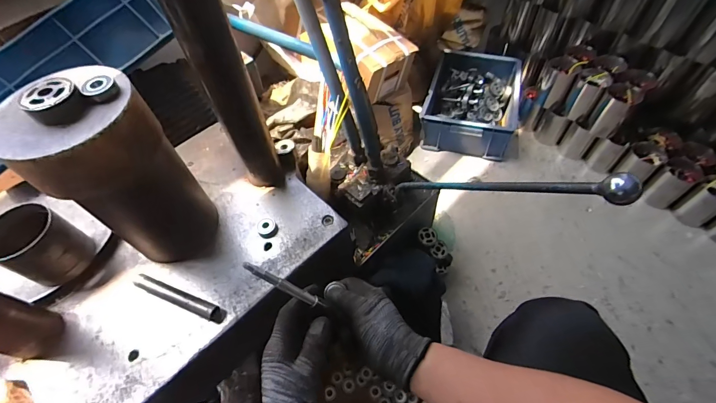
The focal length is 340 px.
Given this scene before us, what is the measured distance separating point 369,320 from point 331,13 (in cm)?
40.2

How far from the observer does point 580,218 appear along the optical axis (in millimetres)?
960

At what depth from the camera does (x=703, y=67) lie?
85.8 cm

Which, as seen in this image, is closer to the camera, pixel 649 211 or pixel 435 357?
pixel 435 357

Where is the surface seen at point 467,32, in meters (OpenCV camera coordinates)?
(0.397, -0.614, 1.248)

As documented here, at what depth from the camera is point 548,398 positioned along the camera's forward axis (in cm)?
32.6

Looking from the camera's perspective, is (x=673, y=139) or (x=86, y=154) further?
(x=673, y=139)

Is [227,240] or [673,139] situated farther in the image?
[673,139]

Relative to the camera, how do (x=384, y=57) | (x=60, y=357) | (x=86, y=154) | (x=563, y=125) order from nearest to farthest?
(x=86, y=154), (x=60, y=357), (x=384, y=57), (x=563, y=125)

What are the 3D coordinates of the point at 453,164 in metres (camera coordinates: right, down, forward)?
(0.318, -0.125, 1.149)

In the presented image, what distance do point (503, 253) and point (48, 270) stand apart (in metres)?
0.969

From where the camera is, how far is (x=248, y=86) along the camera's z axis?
1.556 feet

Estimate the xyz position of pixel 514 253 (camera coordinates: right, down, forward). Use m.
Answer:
(0.438, 0.146, 0.964)

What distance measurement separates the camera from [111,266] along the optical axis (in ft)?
1.744

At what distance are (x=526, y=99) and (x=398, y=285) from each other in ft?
2.711

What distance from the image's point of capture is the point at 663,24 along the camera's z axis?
34.97 inches

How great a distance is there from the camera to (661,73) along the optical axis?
3.094ft

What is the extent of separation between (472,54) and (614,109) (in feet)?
1.675

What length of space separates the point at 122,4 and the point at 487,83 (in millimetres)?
1038

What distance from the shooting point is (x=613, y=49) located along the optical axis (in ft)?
3.403

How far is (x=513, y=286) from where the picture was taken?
36.49 inches

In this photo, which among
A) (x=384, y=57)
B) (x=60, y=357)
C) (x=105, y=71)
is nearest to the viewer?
(x=105, y=71)

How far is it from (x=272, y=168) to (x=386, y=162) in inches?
9.89
